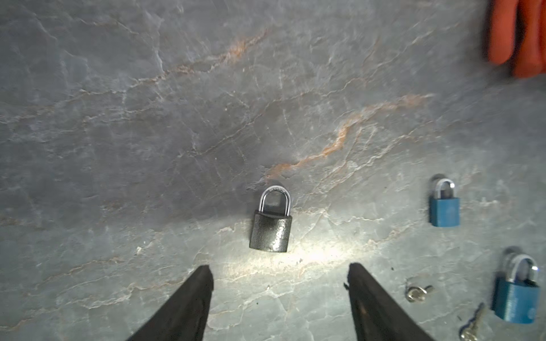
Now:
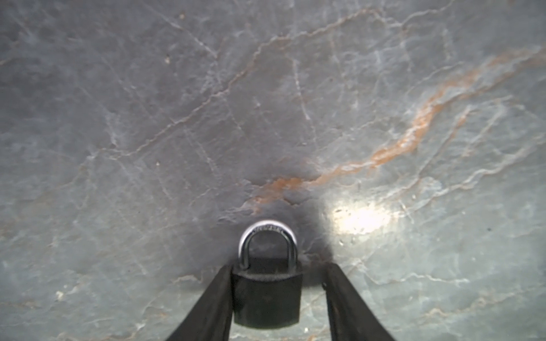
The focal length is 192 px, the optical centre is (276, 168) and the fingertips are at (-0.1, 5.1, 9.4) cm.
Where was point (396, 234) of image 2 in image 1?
[340, 192]
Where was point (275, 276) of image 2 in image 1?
[277, 216]
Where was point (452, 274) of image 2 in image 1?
[374, 215]
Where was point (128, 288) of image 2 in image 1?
[186, 240]
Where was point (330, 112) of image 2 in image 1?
[300, 131]
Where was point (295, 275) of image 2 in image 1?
[288, 217]
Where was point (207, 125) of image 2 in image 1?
[243, 138]
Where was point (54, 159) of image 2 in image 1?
[158, 158]
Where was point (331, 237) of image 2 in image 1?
[307, 196]
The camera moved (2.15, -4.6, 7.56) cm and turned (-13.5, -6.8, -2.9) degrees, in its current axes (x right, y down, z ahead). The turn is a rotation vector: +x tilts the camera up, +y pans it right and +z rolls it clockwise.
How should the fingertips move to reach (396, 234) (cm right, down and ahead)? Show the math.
Match in image 1: (340, 192)
Lens distortion: small
Corrected for the turn = (340, 192) rotated by (13.5, 6.8, 2.9) degrees = (366, 151)
Disparity in y = 151 - 234 = -83 px
Pixels from centre = 151 - 168 = -17 px
Depth = (focal length * move down - pixels from centre * move ahead) / disparity = (192 * (-4.6) - (-17) * 7.56) / (-83) = (-883.2 - (-128.52)) / (-83) = -754.68 / (-83) = 9.1 cm
Right of the camera ≈ 5.7 cm
Down from the camera ≈ 2.9 cm
Offset = (right, down, depth) - fingertips = (5.7, 2.9, 9.1) - (-0.1, 5.1, 9.4) = (5.8, -2.2, -0.3) cm
Between the fingers? no
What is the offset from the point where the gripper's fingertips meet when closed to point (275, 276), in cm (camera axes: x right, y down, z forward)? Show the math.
Match in image 1: (277, 216)
Lens distortion: small
Corrected for the turn = (277, 216) rotated by (13.5, 6.8, 2.9) degrees = (298, 170)
Disparity in y = 170 - 276 = -106 px
Pixels from centre = 170 - 168 = 2 px
Depth = (focal length * move down - pixels from centre * move ahead) / disparity = (192 * (-4.6) - 2 * 7.56) / (-106) = (-883.2 - 15.12) / (-106) = -898.32 / (-106) = 8.5 cm
Right of the camera ≈ -0.1 cm
Down from the camera ≈ 4.5 cm
Offset = (right, down, depth) - fingertips = (-0.1, 4.5, 8.5) - (-0.1, 5.1, 9.4) = (0.0, -0.6, -0.9) cm
Between the fingers? yes
